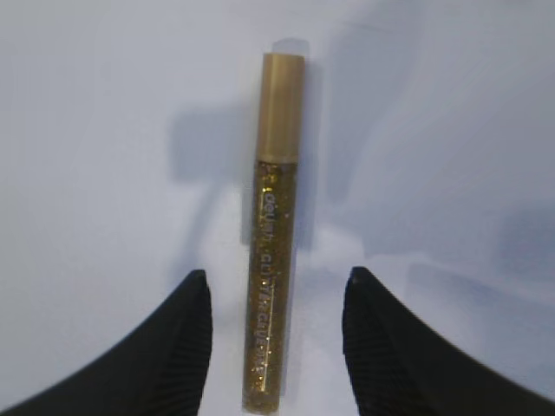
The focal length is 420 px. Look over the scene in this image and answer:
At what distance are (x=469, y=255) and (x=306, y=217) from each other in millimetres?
57

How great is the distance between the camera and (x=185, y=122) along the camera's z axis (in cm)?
14.7

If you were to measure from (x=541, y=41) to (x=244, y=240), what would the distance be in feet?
0.373

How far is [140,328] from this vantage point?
0.086 meters

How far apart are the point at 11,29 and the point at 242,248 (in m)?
0.109

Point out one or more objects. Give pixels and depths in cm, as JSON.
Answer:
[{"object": "gold glitter glue tube", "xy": [273, 261], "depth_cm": 13.7}]

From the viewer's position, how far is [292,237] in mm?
141

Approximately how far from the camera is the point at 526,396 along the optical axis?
0.208ft

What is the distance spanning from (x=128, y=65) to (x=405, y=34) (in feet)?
0.296

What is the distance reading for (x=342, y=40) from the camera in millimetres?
134

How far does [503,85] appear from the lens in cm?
13.2

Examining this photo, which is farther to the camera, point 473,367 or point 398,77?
point 398,77

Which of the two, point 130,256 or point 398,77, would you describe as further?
point 130,256

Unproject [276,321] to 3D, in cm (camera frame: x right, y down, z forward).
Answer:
(-0.1, 4.4, 14.3)

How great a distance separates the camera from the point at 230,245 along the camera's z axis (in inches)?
6.14

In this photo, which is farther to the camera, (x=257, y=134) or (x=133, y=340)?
(x=257, y=134)

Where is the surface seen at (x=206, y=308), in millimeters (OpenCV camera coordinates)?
(-19, 30, 109)

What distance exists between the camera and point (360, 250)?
0.493 ft
